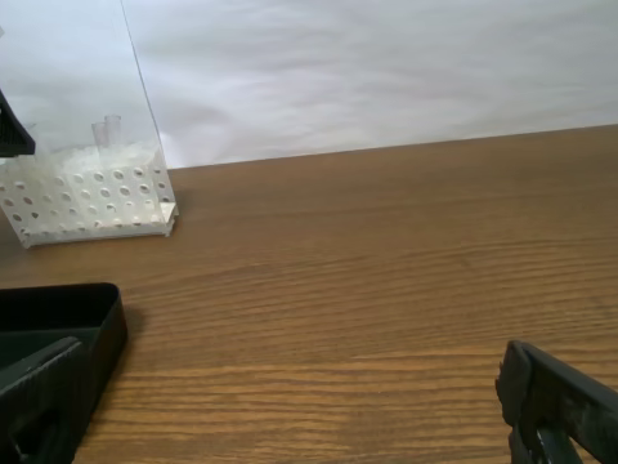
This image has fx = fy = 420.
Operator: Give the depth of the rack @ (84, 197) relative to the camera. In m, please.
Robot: 0.448 metres
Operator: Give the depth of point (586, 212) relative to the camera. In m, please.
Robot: 0.438 metres
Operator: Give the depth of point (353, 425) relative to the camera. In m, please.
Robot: 0.263 metres
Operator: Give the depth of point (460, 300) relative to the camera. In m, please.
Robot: 0.347 metres
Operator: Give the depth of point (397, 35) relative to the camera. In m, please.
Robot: 0.539 metres
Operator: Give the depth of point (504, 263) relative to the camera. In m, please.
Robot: 0.381 metres
